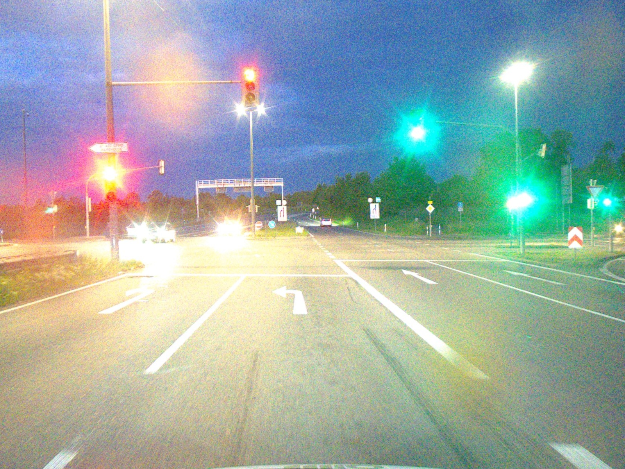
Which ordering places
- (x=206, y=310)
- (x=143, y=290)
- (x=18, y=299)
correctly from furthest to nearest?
(x=143, y=290) → (x=18, y=299) → (x=206, y=310)

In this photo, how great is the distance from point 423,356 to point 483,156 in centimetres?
6840

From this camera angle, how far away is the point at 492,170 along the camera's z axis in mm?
70613

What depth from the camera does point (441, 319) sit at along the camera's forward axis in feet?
34.9

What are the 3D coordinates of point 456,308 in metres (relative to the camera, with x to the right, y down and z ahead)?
(2.78, 1.36, 12.23)

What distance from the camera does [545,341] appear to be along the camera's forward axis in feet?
28.9

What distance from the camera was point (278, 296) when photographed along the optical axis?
1410 cm

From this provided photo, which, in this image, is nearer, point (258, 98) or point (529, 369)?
point (529, 369)

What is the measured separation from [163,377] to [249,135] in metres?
51.5

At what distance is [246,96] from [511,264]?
38.5ft

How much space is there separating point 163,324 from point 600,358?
637 centimetres

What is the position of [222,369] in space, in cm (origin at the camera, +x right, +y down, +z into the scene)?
(-98, 140, 689)

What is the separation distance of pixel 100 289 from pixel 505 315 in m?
9.48

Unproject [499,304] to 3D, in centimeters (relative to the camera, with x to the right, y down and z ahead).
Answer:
(379, 134, 1287)

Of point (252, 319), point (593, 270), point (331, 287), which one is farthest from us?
point (593, 270)

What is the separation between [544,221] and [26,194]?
170 ft

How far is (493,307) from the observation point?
12.4 m

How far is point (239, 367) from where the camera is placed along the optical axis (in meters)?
7.05

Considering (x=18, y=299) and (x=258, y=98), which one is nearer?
(x=18, y=299)

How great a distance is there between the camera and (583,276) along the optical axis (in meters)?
19.4

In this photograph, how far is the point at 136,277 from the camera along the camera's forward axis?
19.1 metres

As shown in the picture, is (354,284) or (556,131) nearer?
(354,284)

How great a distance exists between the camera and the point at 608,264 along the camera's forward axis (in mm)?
24983
